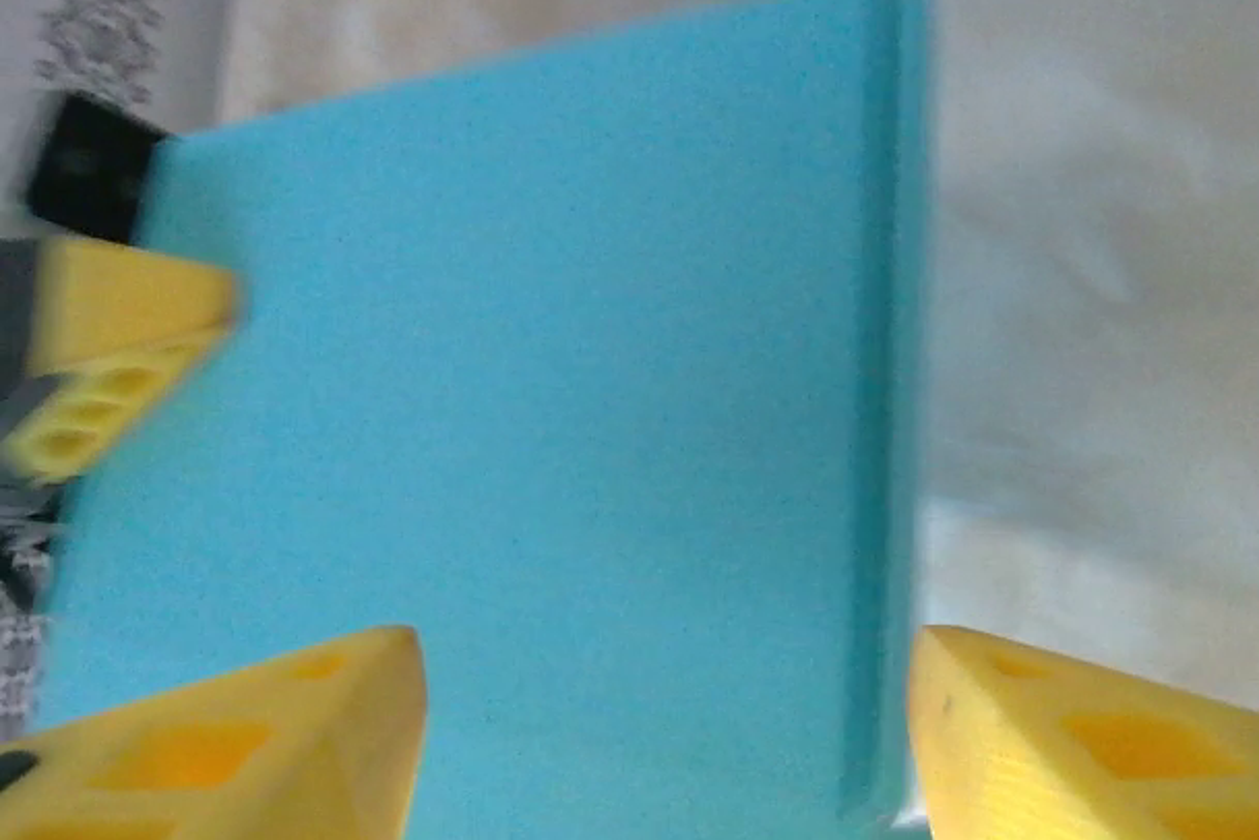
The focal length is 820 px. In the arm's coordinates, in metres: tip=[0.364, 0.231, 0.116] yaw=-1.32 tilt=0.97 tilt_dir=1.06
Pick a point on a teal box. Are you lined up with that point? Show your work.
Teal box: at (538, 414)
Going straight down, the gripper lands at: (825, 634)
Gap right in the image ≈ -0.050 m
Gap up in the image ≈ 0.034 m
Image right, in the arm's axes = (cos(yaw), sin(yaw)) = (cos(-1.32), sin(-1.32)) = (0.248, -0.969)
Image up, in the arm's axes = (-sin(yaw), cos(yaw)) = (0.969, 0.248)
Move = gap right × image right + gap up × image up = -0.050 × (0.248, -0.969) + 0.034 × (0.969, 0.248) = (0.021, 0.057) m
Target = tip + move = (0.364, 0.231) + (0.021, 0.057) = (0.385, 0.288) m
Length of the move = √(0.021² + 0.057²) = 0.061 m
Lined up (within 0.02 m)? 0.061 ≥ 0.02, so no
